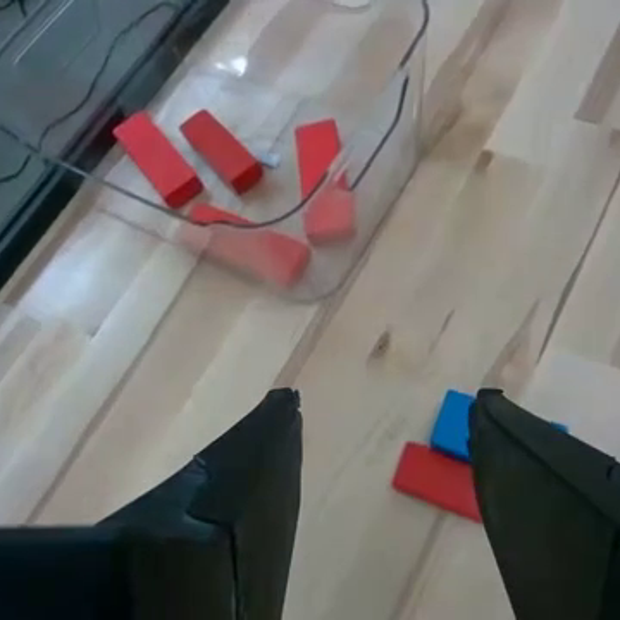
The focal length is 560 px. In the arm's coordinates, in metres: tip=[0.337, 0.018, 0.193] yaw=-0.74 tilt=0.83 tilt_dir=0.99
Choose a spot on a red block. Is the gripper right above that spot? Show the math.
Red block: at (440, 479)
Spot straight below the gripper: (423, 526)
Error right in the picture: about 0.010 m
Error up in the picture: about 0.020 m
Picture right, in the arm's axes = (cos(yaw), sin(yaw)) = (cos(-0.74), sin(-0.74)) = (0.738, -0.674)
Picture up, in the arm's axes = (-sin(yaw), cos(yaw)) = (0.674, 0.738)
Move = error right * picture right + error up * picture up = 0.010 * (0.738, -0.674) + 0.020 * (0.674, 0.738) = (0.021, 0.008) m
Goal = tip + move = (0.337, 0.018) + (0.021, 0.008) = (0.358, 0.026) m
Length of the move = sqrt(0.021^2 + 0.008^2) = 0.022 m
Lined up (within 0.02 m)? 0.022 >= 0.02, so no
